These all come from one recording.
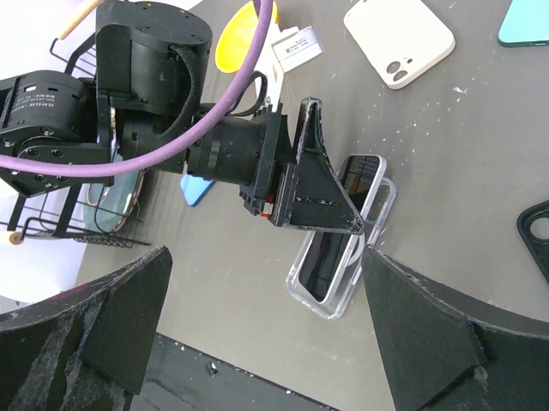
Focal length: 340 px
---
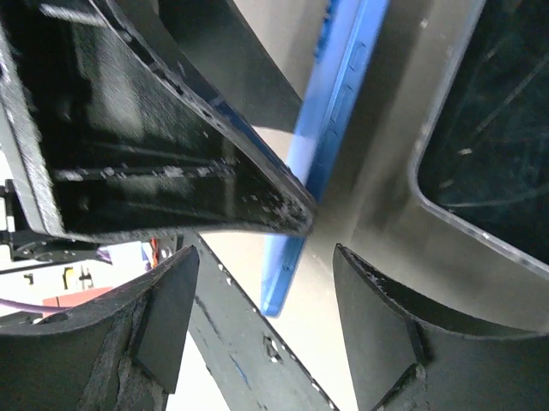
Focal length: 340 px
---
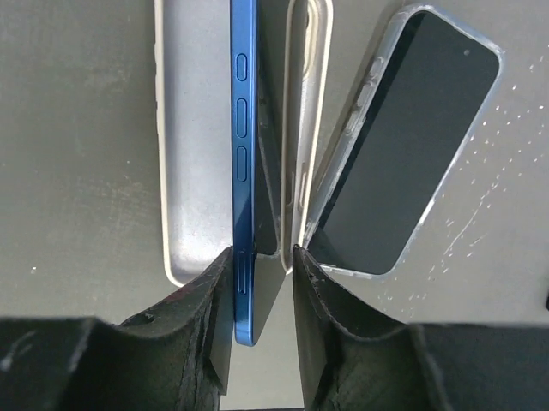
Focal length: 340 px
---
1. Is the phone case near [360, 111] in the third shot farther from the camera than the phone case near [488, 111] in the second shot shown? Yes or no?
Yes
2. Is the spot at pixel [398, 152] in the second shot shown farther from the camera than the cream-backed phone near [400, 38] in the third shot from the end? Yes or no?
No
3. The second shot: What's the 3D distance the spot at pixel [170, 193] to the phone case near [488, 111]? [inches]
4.0
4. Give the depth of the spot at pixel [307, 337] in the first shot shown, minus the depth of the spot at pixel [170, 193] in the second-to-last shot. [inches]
9.5
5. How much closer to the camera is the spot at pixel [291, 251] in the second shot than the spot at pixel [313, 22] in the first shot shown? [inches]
14.2
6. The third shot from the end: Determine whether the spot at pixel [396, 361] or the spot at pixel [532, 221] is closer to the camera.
spot at pixel [396, 361]
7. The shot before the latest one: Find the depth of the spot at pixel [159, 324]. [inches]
3.8
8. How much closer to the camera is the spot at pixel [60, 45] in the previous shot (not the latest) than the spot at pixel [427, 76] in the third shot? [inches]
3.9
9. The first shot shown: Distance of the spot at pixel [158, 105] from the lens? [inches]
8.5
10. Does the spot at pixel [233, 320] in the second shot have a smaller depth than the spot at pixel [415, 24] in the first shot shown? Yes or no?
Yes
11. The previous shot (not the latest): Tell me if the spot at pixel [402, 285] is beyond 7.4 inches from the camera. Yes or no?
No
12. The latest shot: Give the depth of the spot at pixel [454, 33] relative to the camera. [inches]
6.7
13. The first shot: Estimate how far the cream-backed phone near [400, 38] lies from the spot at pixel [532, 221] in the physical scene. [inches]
9.6
